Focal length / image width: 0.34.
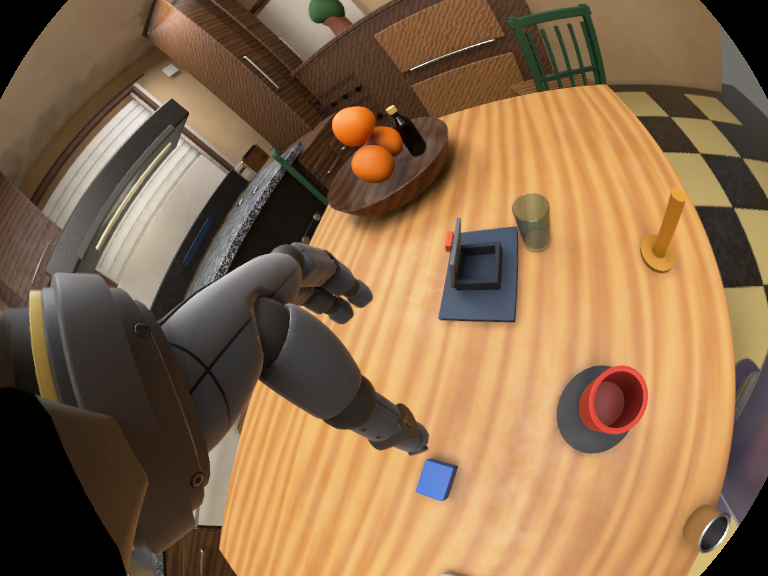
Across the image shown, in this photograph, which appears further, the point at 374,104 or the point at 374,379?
the point at 374,104

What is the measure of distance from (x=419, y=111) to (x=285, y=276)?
2.111 m

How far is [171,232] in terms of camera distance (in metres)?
1.539

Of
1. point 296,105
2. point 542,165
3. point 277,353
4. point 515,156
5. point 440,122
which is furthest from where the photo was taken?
point 296,105

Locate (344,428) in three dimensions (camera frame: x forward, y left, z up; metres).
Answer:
(0.081, 0.014, -0.050)

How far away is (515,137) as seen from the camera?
20.80 inches

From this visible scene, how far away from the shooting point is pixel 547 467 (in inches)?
8.90

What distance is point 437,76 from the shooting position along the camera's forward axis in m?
1.335

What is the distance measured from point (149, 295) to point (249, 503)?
179.5 centimetres

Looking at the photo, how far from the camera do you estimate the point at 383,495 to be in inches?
12.75

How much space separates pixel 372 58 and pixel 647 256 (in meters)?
1.967

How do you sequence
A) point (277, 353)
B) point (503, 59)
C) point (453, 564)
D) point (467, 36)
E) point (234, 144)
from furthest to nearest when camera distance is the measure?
point (234, 144) → point (503, 59) → point (467, 36) → point (453, 564) → point (277, 353)

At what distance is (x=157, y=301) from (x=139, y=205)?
108.8cm

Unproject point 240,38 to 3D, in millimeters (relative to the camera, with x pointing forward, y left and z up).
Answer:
(1080, 1103, 1917)

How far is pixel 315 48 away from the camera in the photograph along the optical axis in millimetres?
1768

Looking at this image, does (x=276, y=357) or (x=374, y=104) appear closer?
(x=276, y=357)

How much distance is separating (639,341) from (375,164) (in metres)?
0.632

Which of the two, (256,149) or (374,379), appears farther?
(256,149)

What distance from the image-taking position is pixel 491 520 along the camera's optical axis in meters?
0.224

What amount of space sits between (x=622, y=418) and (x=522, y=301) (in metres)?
0.235

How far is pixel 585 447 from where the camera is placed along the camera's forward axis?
0.204 m

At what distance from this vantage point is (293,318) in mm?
71

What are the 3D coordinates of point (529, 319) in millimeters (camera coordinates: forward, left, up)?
(340, -217, -47)
